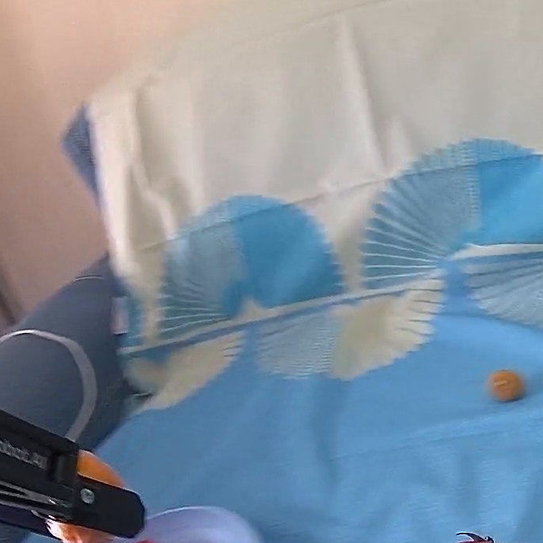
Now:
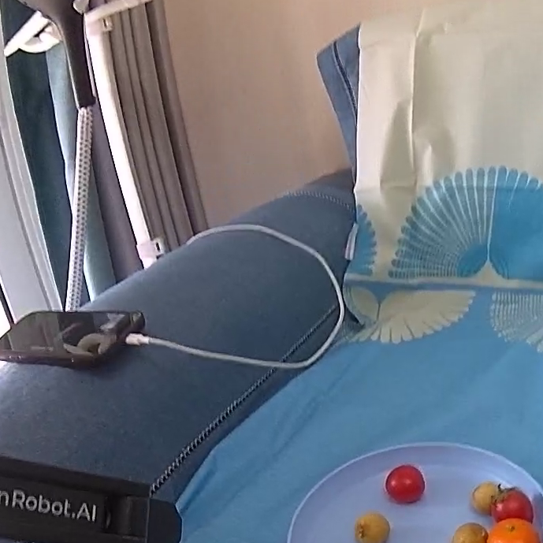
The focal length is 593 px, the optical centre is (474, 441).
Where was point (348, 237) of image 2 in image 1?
[112, 312]
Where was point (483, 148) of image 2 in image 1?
[213, 183]
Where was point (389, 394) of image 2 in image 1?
[154, 464]
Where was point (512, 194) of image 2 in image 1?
[252, 220]
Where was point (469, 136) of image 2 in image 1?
[198, 176]
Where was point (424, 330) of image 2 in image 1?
[197, 385]
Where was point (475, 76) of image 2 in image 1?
[190, 115]
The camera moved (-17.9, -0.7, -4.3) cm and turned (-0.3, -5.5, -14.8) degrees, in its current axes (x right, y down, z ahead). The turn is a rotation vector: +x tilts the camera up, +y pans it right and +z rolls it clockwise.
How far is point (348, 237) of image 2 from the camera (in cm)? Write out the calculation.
Match in image 1: (112, 312)
Lens distortion: too large to triangulate
Depth by eye ≈ 75.2 cm
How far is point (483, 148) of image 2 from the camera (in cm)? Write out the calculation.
Match in image 1: (213, 183)
Lens distortion: too large to triangulate
Depth by eye ≈ 69.3 cm
